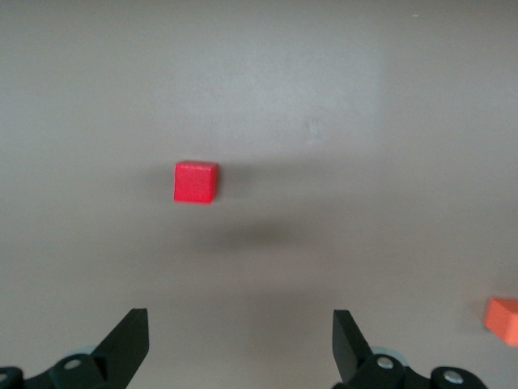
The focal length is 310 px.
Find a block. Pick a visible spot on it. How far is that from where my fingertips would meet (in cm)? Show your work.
Where the fingertips would meet: at (241, 316), depth ≈ 16.4 cm
Block: at (195, 176), depth ≈ 39.8 cm
Forward = object depth − fingertip depth = 39.8 − 16.4 = 23.4 cm
Right of the fingertips ≈ -7.3 cm
Down from the fingertips ≈ -9.0 cm
Straight-line distance = √(forward² + right² + down²) = √(23.4² + (-7.3)² + (-9.0)²) = 26.1 cm
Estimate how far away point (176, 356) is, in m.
0.51
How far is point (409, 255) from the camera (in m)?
0.48
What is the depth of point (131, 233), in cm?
46.4
